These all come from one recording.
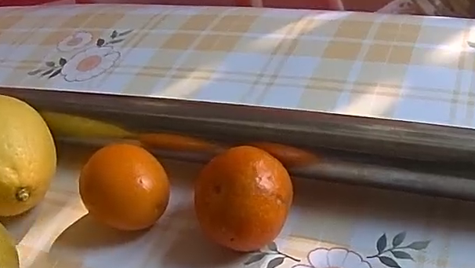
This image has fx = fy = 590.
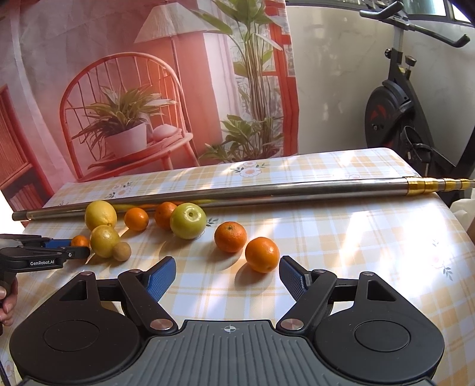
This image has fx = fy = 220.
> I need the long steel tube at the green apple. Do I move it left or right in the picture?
Left.
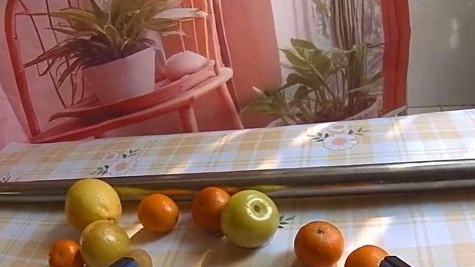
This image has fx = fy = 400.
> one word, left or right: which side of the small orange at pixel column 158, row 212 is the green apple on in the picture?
Right.
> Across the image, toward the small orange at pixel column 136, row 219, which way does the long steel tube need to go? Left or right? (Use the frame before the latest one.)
Left.
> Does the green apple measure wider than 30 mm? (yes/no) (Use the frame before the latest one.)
Yes.
